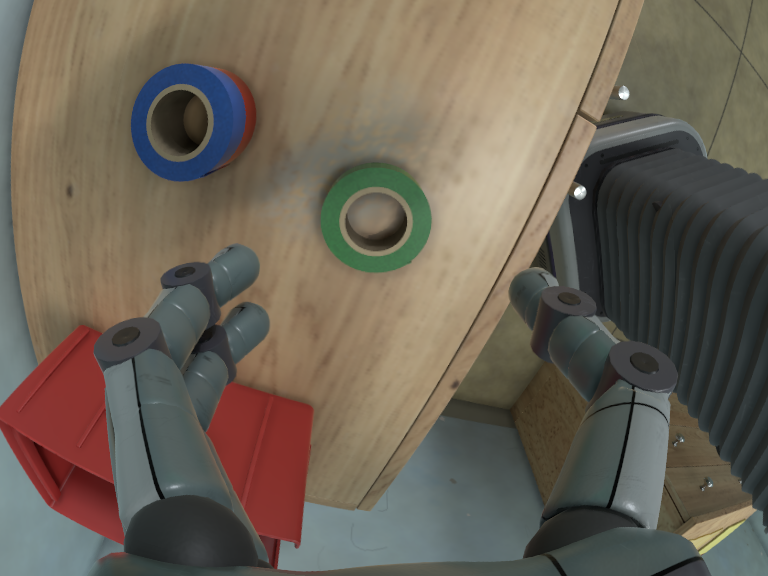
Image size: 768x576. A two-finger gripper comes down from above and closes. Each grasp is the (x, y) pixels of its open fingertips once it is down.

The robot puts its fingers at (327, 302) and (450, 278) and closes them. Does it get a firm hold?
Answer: No

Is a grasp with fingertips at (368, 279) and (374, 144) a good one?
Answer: Yes

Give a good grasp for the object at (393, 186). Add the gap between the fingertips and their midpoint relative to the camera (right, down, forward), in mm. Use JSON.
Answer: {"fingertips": [[307, 218], [446, 214]], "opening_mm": 83, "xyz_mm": [-4, -43, 216]}

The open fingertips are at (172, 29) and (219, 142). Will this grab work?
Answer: No

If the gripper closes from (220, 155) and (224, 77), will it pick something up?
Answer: No

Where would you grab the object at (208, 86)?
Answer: [[198, 49], [208, 187]]

